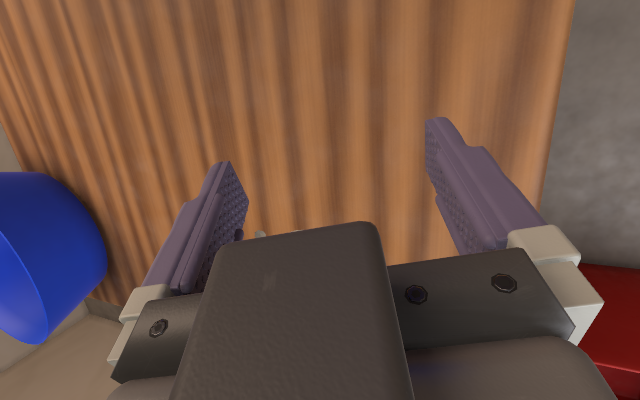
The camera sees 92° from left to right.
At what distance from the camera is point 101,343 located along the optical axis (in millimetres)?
2333

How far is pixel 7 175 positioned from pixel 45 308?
0.24 m

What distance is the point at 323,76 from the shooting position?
1.070 feet

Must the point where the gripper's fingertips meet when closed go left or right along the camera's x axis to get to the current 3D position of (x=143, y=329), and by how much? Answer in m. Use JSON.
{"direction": "left", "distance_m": 0.047}

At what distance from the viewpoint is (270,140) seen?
0.38m

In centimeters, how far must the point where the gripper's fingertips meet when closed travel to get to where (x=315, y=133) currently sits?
20.5

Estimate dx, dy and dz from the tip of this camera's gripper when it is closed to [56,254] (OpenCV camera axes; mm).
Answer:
(-435, 107, 350)

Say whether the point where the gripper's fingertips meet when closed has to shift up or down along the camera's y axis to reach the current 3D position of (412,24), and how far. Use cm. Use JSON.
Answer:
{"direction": "up", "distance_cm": 13.9}

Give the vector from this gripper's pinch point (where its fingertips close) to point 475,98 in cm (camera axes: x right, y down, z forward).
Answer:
(13.6, -7.4, 12.3)

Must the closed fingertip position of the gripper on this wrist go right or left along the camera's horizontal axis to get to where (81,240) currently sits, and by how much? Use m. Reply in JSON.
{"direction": "left", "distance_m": 0.430}

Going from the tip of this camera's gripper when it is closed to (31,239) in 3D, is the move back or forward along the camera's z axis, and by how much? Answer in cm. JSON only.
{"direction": "forward", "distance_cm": 32.1}

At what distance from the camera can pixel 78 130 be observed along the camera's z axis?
51.5cm

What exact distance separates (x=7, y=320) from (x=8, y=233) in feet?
1.02

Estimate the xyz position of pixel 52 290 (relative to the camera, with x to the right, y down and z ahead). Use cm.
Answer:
(-43.1, 14.6, 49.9)

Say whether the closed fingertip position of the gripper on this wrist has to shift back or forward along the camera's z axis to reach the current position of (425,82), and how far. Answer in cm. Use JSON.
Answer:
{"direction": "forward", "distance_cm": 13.4}

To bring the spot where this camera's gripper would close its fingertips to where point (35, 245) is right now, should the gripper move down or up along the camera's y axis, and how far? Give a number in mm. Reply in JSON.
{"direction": "down", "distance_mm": 89}

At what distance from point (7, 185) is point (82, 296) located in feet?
0.75

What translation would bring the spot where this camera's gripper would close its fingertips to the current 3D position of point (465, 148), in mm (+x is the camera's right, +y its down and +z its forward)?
(50, -1, -40)

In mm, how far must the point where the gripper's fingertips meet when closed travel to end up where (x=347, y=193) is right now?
211

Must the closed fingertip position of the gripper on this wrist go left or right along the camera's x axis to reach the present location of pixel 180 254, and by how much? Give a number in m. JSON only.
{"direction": "left", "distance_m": 0.053}
